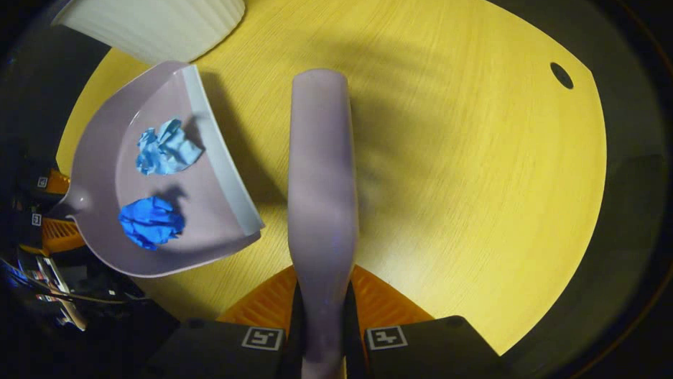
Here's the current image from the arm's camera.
Input: The point at (421, 18) — depth?
Output: 19.8 centimetres
Input: I need the actual distance from the point at (414, 340) to the point at (421, 18), not the on-screen one.
Output: 34.5 centimetres
Input: What is the true 3D distance from the point at (488, 291) to the point at (174, 174)?
Output: 39.7 centimetres
